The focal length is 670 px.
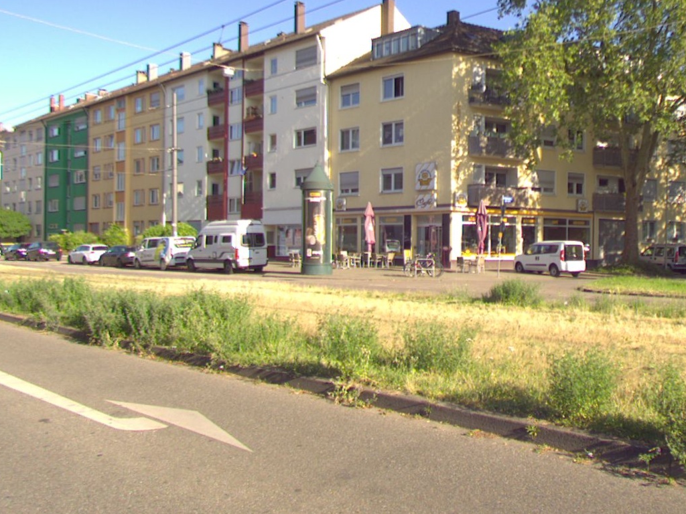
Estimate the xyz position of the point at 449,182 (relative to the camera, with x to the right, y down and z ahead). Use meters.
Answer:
(6.15, -4.15, 37.84)

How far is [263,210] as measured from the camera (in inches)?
1990

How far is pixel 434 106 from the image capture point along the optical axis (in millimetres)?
38697

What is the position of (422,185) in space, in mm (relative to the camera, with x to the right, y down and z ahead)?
(4712, -4149, 39160)

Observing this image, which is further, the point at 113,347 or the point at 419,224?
the point at 419,224

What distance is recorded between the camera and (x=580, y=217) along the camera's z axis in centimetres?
4136

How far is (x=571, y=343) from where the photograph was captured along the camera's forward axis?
343 inches

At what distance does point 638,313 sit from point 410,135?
2938 centimetres

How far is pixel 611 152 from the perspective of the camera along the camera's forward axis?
136 feet

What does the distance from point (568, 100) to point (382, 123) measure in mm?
12234

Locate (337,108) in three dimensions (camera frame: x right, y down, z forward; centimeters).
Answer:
(-27, -975, 4517)

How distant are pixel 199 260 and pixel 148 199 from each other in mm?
28130

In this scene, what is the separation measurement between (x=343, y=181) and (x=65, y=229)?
46983mm

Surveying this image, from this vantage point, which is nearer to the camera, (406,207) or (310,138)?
(406,207)

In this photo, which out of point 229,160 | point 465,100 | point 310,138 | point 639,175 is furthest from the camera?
point 229,160

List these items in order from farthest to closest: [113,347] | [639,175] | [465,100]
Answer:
[465,100], [639,175], [113,347]

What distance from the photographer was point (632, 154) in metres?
42.3

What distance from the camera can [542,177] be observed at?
4042 cm

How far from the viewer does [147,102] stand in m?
64.8

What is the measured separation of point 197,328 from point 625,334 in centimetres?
562

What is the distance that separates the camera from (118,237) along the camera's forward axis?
63.5m

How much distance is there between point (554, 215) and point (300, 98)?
19447 mm

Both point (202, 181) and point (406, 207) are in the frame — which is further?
point (202, 181)
